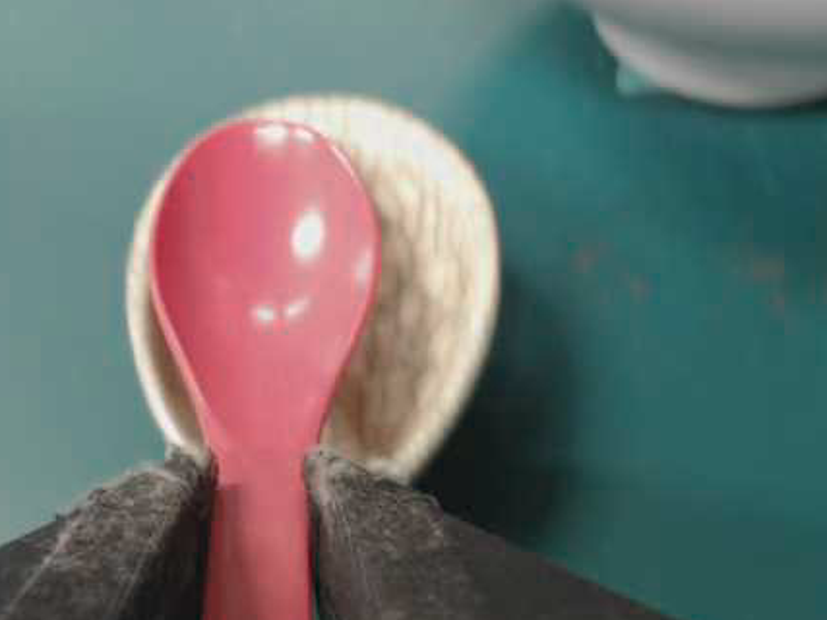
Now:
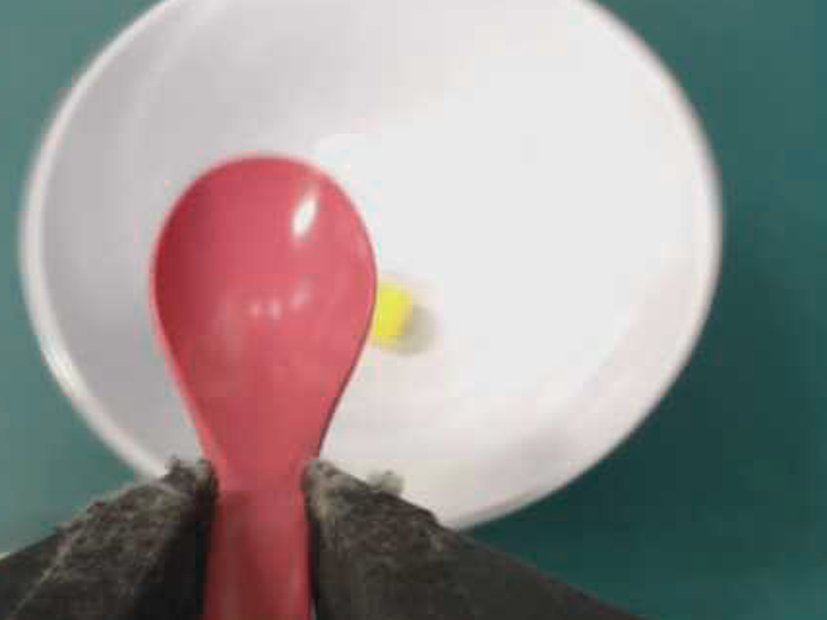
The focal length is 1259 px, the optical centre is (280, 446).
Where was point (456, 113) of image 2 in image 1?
out of view
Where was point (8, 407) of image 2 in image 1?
[319, 57]
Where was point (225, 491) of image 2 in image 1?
moved
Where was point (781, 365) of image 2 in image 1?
out of view
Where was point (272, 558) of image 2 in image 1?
moved
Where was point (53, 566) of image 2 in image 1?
on the gripper
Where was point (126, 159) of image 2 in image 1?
out of view
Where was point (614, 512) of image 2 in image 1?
out of view
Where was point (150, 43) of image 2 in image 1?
out of view
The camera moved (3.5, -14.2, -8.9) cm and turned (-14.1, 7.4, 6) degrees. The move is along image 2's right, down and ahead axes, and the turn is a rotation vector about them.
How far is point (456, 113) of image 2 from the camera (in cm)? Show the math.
Same point in image 1: out of view, so can't triangulate
Depth ≈ 33.9 cm
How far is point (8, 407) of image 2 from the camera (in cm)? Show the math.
Same point in image 1: (319, 57)
Lens distortion: small
Without the rotation = (319, 57) rotated by (14.1, -7.4, -6) degrees = (87, -316)
Shift in y = -316 − 407 = -723 px
Pixels from centre = -316 − 446 = -762 px
Depth = (focal length × move down − pixels from centre × move ahead) ÷ shift = (1259 × (-14.2) − (-762) × (-8.9)) ÷ (-723) = (-17877.8 − 6781.8) ÷ (-723) = -24659.6 ÷ (-723) = 34.1 cm
